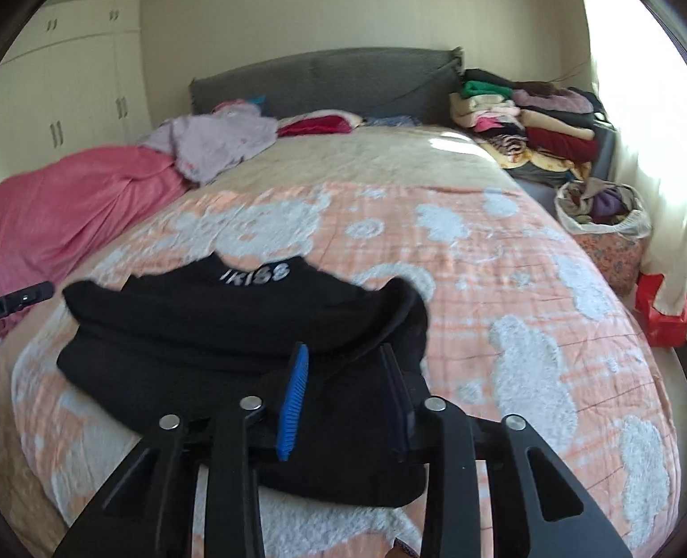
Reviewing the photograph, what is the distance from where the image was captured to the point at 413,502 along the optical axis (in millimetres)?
132

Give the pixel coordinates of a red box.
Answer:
[664, 320]

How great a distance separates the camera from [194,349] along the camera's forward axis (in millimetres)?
217

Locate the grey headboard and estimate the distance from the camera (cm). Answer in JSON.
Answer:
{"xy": [326, 80], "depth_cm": 158.5}

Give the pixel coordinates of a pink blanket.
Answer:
(63, 213)

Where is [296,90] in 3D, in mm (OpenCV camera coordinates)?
(-344, -1385, 1639)

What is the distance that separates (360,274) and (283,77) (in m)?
2.011

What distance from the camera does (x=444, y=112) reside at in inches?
61.30

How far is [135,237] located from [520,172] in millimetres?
1665

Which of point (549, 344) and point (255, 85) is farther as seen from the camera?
point (255, 85)

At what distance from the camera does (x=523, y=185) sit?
120.3cm

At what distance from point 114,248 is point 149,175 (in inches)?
10.62

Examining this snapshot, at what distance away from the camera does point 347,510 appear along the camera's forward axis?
0.135m

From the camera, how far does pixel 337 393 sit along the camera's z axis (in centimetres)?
18.0

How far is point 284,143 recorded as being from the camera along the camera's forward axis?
1.227m

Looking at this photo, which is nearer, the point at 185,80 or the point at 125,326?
the point at 125,326

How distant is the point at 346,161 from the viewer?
0.810 meters

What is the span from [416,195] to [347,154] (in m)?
0.449

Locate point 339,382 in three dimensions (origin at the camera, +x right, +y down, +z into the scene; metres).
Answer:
(-0.003, 0.074, 0.187)

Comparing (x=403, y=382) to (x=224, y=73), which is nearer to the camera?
(x=403, y=382)
